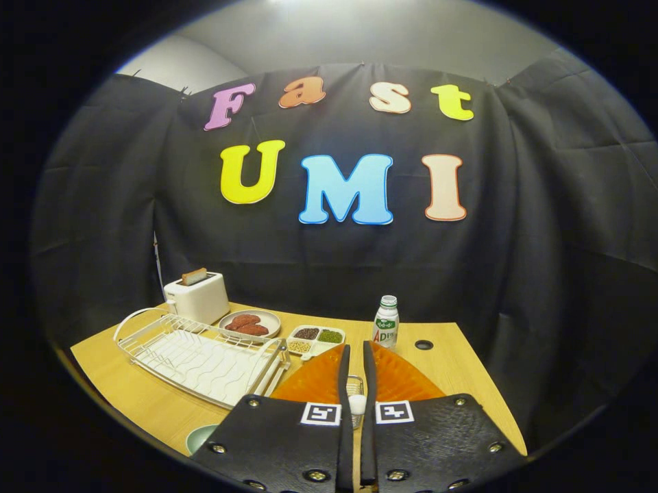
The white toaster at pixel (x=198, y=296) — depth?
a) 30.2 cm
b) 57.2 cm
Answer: b
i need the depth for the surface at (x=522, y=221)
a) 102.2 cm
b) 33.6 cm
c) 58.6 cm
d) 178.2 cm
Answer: c
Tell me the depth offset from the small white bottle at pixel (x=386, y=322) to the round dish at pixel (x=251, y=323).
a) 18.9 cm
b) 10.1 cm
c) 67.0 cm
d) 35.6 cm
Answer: a
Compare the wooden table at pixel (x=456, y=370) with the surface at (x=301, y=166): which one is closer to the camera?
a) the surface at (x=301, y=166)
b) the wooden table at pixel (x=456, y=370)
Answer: b
